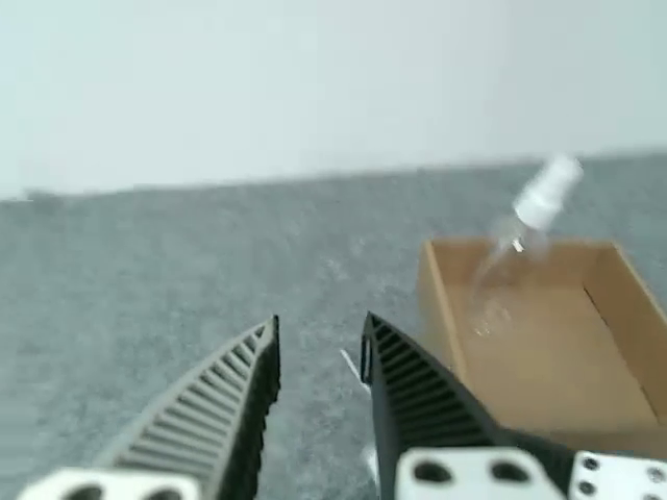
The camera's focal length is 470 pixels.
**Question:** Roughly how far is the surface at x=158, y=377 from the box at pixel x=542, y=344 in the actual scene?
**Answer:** Around 0.318 m.

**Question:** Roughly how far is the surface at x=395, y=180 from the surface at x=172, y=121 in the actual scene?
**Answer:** Around 0.270 m.

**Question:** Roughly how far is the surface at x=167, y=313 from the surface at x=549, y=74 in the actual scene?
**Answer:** Around 0.504 m.

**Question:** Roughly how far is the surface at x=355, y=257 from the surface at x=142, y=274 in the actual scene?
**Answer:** Around 0.204 m.

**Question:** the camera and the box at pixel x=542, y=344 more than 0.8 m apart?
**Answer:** No.

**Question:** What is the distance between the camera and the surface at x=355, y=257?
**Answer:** Around 0.462 m.

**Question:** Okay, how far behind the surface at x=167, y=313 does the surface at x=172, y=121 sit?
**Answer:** Around 0.133 m.

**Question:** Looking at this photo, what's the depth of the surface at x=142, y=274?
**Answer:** Around 0.444 m.

